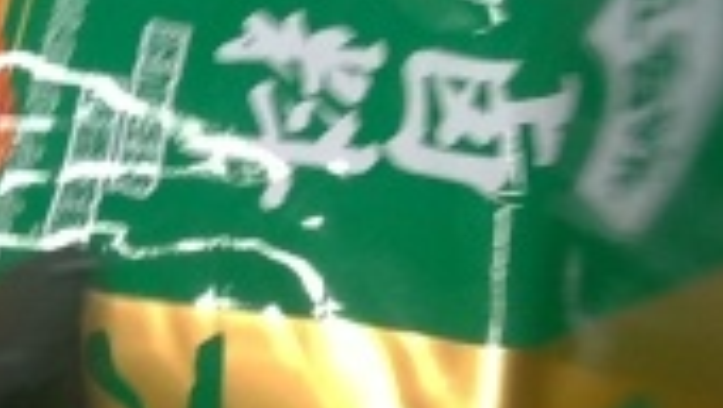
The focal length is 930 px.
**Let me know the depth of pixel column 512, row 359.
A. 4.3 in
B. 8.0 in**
A

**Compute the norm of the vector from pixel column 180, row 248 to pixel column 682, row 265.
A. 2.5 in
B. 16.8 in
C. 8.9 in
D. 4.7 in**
A

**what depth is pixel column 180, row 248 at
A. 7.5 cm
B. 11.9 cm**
B

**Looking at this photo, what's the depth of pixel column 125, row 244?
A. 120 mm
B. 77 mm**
A

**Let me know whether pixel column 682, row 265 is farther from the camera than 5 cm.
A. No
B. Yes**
B

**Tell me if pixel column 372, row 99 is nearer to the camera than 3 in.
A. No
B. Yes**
A

